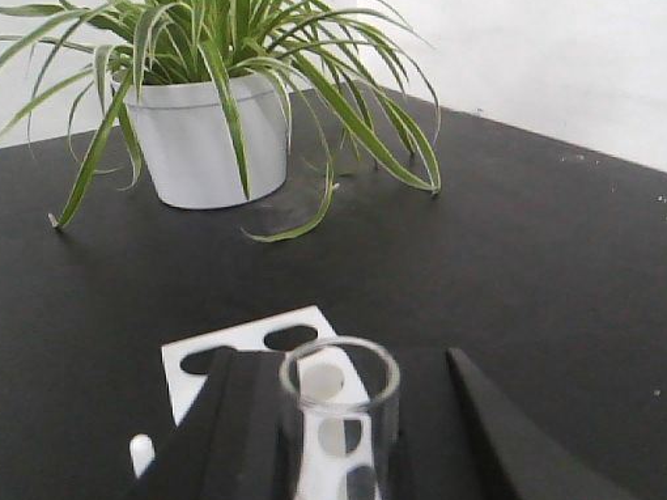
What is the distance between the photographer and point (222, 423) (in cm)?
9.9

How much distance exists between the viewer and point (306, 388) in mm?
113

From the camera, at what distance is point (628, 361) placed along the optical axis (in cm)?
38.2

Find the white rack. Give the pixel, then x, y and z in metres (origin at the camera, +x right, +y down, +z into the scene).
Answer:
[241, 335], at (-0.040, 0.037, 0.278)

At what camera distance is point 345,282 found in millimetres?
493

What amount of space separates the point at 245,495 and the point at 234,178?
56.5 centimetres

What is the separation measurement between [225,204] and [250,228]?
0.064 m

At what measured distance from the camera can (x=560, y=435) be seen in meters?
0.336

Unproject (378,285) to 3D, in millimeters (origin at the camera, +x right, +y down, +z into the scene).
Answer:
(33, 27, 483)

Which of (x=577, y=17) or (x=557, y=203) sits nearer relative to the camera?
(x=557, y=203)

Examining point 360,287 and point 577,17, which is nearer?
point 360,287

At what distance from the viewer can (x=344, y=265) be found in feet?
1.694

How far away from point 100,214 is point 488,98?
50.4cm

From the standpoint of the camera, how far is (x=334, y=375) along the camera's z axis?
0.375 ft

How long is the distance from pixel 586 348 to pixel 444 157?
374mm

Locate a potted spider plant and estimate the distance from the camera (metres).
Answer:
(199, 127), 0.599 metres

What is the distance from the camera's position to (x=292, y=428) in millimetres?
98

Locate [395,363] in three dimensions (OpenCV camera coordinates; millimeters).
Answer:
(10, 19, 107)
